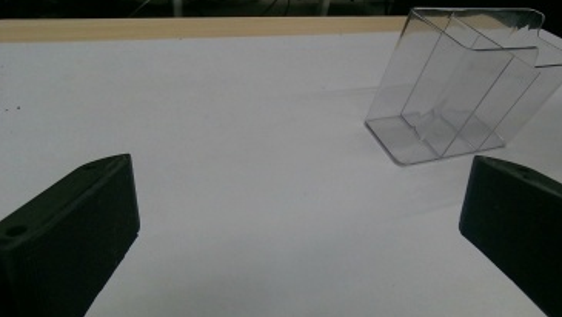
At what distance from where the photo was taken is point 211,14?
5.978ft

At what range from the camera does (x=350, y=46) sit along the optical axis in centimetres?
40.9

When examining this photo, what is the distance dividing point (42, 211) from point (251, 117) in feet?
0.748

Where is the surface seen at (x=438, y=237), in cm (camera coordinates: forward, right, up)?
(22.4, 10.6, -5.3)

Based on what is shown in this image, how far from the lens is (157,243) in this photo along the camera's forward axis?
190 millimetres

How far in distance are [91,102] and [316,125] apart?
0.185m

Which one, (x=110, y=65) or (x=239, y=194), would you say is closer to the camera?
(x=239, y=194)

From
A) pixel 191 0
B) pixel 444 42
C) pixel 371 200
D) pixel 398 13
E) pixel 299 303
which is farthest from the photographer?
pixel 191 0

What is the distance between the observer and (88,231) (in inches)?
2.68

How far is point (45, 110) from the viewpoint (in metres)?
0.253

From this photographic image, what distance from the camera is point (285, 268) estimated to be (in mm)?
192

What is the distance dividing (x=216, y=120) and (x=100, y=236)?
20.8 centimetres

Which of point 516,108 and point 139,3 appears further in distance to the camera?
point 139,3

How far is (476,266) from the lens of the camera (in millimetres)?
212

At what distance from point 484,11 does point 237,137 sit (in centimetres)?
21.6

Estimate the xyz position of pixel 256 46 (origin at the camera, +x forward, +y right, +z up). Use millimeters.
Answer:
(373, -28, 124)

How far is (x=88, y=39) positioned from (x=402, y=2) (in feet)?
4.438

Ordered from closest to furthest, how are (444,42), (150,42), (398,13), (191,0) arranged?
1. (444,42)
2. (150,42)
3. (398,13)
4. (191,0)

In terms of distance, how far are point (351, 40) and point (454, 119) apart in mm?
219

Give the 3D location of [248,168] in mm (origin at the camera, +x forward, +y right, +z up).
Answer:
(242, -24, -7)

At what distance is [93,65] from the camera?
30.3cm

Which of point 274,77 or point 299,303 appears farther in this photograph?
point 274,77

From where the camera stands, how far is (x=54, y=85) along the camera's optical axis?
275mm
